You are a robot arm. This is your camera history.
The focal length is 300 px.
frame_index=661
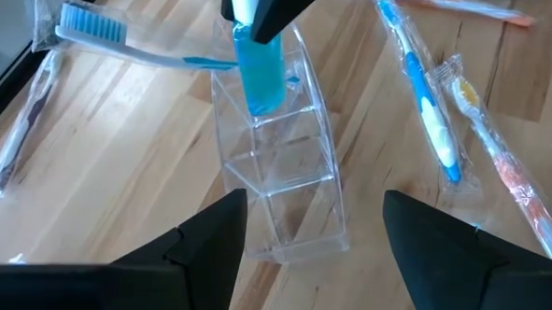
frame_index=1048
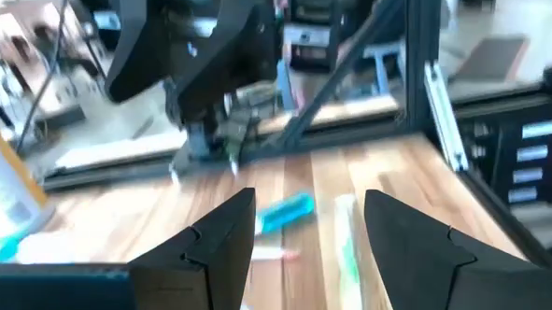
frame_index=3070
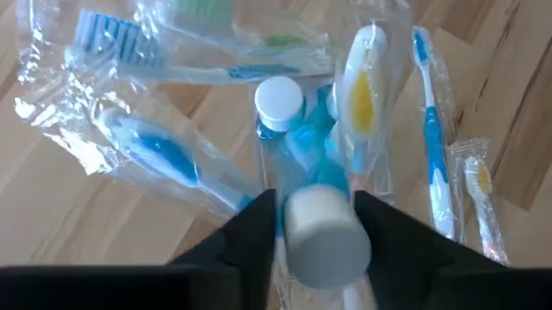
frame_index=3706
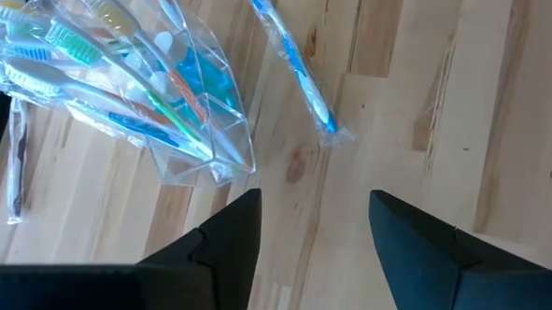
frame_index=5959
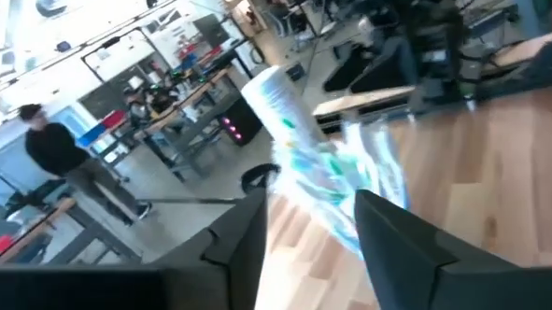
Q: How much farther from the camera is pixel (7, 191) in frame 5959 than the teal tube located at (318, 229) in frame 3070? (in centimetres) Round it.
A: 326 centimetres
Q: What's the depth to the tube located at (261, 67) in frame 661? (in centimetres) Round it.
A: 18 centimetres
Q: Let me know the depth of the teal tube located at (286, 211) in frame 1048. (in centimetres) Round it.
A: 37 centimetres
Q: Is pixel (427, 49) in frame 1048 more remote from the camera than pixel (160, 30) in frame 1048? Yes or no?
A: Yes
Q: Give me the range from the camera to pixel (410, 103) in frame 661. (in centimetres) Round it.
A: 25 centimetres
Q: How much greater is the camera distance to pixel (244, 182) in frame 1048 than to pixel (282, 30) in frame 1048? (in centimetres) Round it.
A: 27 centimetres
